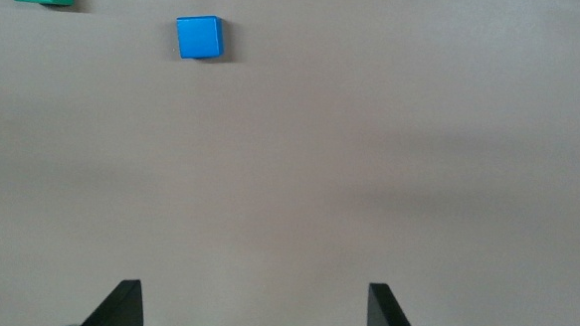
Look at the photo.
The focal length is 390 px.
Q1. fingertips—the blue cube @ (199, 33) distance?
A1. Approximately 392mm

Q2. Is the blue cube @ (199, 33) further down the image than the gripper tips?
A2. No

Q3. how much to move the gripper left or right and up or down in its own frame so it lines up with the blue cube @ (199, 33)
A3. 93mm to the left, 170mm up

